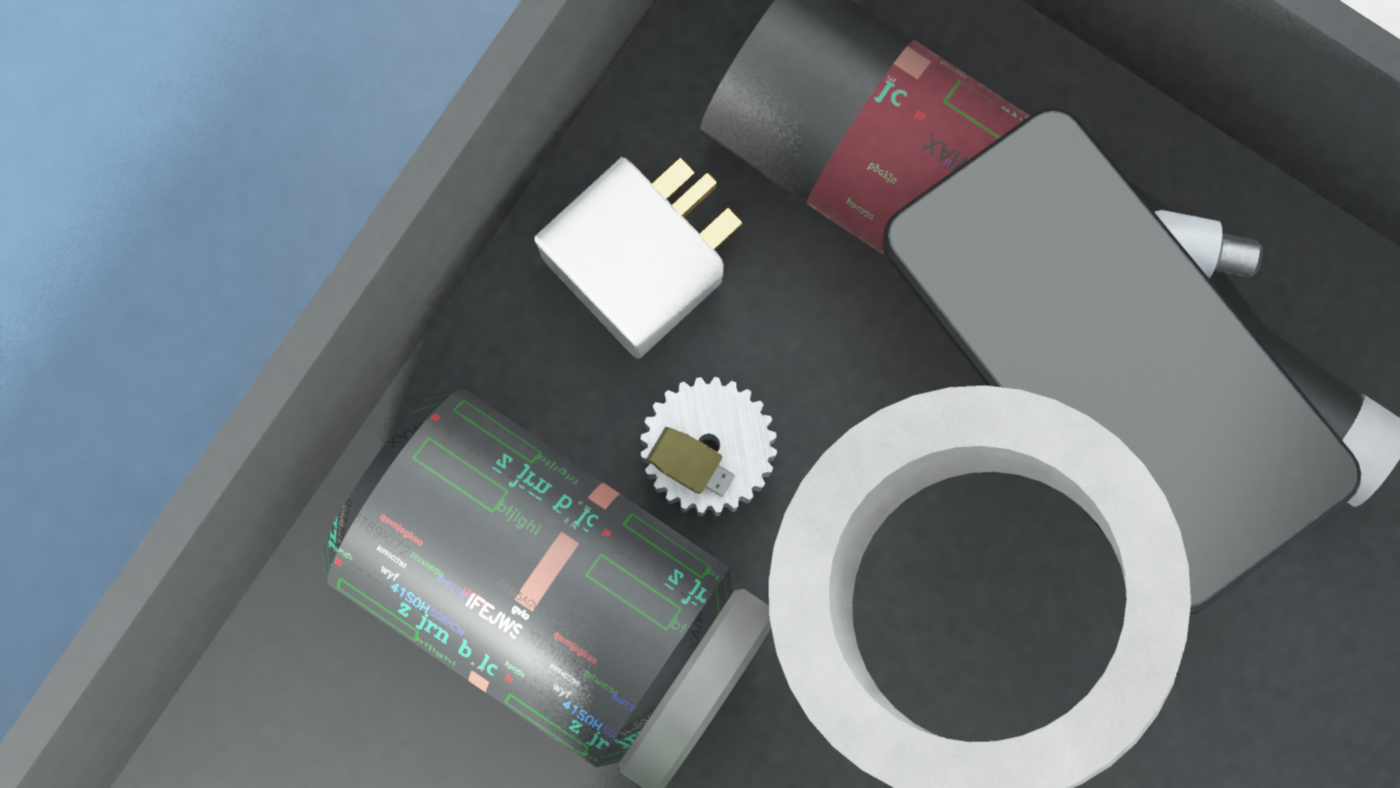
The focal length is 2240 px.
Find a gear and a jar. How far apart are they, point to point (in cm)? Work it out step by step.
Gear: at (721, 426), depth ≈ 69.4 cm
Jar: at (544, 587), depth ≈ 63.8 cm
Gap in the image plane ≈ 6.8 cm
Depth gap = 69.4 − 63.8 = 5.6 cm
Distance = √(gap in the image plane² + depth gap²) = √(6.8² + 5.6²) = 8.8 cm
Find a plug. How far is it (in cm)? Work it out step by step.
Location: (637, 251)
Opposite edges: (582, 302), (714, 179)
Size in the image = √((714 − 582)² + (302 − 179)²) = 180 px
Actual size ≈ 5.6 cm
Distance from the camera = focal length × actual size ÷ size in the image = 2240 × 5.6 ÷ 180 = 69.7 cm
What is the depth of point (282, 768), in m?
0.702
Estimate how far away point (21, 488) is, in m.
0.714
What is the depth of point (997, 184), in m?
0.643
